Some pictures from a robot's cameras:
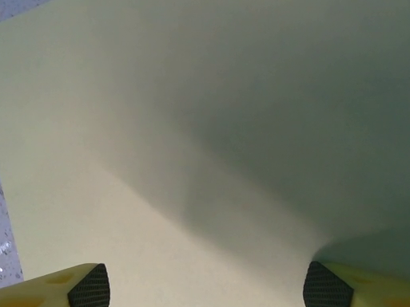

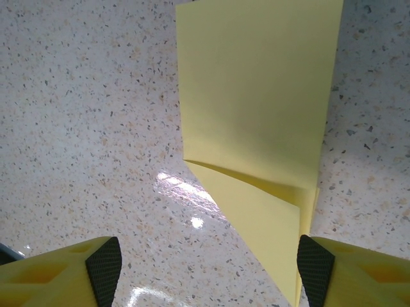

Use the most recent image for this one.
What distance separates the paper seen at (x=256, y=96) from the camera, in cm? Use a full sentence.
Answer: In camera coordinates, the paper seen at (x=256, y=96) has a depth of 15.8 centimeters.
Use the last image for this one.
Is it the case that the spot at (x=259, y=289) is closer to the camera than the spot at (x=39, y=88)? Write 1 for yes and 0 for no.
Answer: 1
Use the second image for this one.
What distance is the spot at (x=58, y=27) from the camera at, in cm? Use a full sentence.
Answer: In camera coordinates, the spot at (x=58, y=27) has a depth of 20.2 centimeters.
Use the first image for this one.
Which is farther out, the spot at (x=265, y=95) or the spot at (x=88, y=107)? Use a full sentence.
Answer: Depth comparison of the spot at (x=265, y=95) and the spot at (x=88, y=107): the farther is the spot at (x=88, y=107).
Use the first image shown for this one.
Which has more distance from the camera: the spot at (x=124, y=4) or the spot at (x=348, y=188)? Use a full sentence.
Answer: Of the spot at (x=348, y=188) and the spot at (x=124, y=4), the one sitting further away is the spot at (x=124, y=4).
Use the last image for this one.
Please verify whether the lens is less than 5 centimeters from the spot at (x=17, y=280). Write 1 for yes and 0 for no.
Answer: 0
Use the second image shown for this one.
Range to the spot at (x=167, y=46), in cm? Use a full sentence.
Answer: Measured from the camera, the spot at (x=167, y=46) is 17.3 centimeters away.
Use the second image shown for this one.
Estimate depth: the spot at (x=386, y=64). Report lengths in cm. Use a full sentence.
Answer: Along the camera's viewing axis, the spot at (x=386, y=64) is 13.3 centimeters out.
